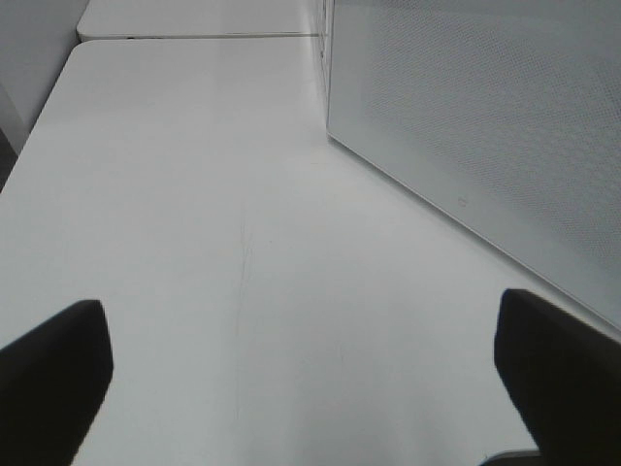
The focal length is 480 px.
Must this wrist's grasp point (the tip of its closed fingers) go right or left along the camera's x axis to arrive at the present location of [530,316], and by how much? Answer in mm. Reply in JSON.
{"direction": "right", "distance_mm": 49}

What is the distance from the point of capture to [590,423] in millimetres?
87

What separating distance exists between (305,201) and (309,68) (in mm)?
268

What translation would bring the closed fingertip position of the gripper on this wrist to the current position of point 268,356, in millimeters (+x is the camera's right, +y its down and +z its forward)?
(-32, 84, 262)

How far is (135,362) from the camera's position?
38.1 cm

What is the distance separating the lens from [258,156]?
21.75 inches

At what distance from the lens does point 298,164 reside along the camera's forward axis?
54.2cm

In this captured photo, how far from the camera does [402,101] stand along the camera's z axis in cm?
47.0

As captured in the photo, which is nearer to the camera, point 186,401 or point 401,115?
point 186,401

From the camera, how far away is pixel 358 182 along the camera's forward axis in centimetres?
52.1

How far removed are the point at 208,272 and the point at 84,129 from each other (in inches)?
11.19

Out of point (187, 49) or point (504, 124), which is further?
point (187, 49)

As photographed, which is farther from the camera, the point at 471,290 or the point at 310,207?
the point at 310,207

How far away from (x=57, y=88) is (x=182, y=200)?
1.000 ft

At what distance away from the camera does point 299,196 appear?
50.6 cm

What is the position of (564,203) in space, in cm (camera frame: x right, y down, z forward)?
(20.0, -0.7, 37.9)

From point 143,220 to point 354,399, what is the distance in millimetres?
271

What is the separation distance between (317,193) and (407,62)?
15.7cm

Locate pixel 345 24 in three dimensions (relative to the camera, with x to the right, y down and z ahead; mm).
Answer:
(36, -182, 469)

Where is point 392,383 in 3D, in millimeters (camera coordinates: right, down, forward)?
(64, 131, 366)

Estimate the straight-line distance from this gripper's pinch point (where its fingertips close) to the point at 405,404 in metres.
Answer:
0.269

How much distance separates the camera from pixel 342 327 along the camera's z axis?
1.312 ft

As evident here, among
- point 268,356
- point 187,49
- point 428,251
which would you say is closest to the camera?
point 268,356

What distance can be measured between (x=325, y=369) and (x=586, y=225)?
0.230 metres

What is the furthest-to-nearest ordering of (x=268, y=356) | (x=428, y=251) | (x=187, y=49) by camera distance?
1. (x=187, y=49)
2. (x=428, y=251)
3. (x=268, y=356)

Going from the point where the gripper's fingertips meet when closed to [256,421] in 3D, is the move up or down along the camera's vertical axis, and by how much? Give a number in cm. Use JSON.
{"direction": "down", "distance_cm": 12.0}

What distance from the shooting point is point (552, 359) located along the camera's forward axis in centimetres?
9.9
